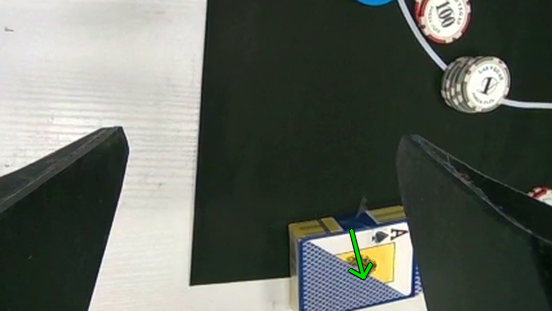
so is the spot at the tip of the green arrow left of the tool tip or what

No

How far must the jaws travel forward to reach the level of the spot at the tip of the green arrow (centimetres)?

Around 4.2 centimeters

